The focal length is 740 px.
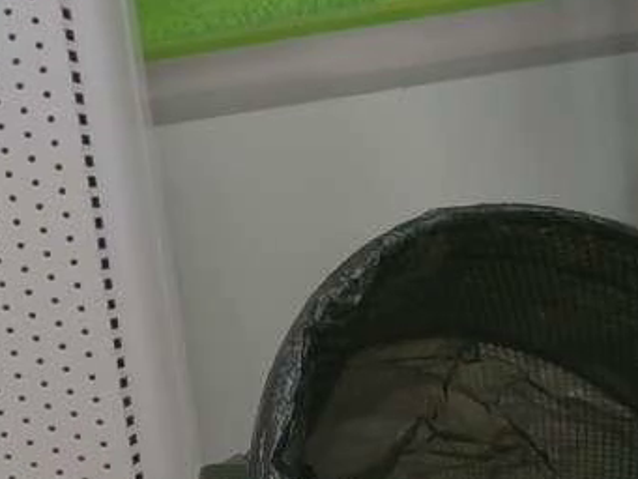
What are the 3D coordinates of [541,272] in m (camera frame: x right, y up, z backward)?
(0.077, -0.012, -0.272)

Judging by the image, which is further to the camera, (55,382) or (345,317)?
(55,382)

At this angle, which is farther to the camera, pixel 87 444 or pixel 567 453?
pixel 87 444

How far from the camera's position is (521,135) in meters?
1.028

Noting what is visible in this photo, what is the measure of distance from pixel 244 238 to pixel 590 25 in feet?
1.718

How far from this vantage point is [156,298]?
1.717ft

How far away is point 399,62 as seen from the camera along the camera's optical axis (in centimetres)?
101.0

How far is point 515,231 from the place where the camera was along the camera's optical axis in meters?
0.262

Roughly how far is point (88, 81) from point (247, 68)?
0.523 meters

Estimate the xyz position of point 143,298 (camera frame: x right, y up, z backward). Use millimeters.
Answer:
(-123, -41, -504)

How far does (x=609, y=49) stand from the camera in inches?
40.72

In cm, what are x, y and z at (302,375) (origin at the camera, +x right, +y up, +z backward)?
(-0.5, -3.6, -19.4)

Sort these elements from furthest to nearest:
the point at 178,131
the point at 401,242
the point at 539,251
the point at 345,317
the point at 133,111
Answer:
the point at 178,131 → the point at 133,111 → the point at 539,251 → the point at 401,242 → the point at 345,317

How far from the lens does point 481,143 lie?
40.31 inches

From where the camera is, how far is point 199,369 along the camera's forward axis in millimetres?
1000

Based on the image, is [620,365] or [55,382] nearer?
[620,365]

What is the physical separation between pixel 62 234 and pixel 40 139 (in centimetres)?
6.4

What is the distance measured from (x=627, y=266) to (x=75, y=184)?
340mm

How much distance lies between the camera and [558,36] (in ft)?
3.370

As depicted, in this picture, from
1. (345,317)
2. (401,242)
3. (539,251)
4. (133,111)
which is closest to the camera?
(345,317)

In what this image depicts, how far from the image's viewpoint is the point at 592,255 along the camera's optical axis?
269 millimetres

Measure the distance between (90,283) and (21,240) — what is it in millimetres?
54

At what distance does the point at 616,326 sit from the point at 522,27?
818mm
